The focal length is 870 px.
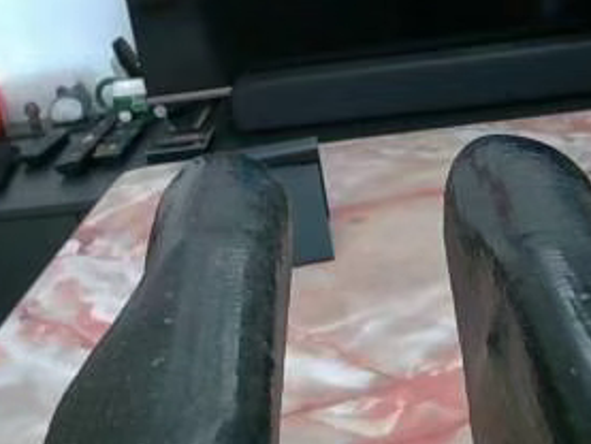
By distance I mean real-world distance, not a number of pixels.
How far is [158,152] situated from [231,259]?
1264mm

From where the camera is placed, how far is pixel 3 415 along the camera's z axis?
1.602ft

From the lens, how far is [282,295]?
8.0 cm

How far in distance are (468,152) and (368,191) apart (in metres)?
0.587

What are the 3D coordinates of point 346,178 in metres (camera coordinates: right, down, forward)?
(0.043, -0.038, 0.720)

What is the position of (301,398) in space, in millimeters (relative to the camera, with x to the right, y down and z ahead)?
(4, 90, 454)

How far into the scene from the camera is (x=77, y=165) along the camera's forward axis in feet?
4.448

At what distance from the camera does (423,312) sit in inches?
19.96

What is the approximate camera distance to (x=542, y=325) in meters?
0.069

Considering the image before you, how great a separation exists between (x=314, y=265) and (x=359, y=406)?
0.161 meters

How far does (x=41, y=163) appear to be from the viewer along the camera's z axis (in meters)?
1.436

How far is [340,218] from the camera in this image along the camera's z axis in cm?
64.7

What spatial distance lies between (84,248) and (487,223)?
0.620 m

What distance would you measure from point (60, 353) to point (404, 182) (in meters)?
0.299

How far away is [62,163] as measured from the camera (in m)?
1.346

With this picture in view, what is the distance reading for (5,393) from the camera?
508mm

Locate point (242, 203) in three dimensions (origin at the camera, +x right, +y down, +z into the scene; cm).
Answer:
(-0.5, -0.2, 8.9)
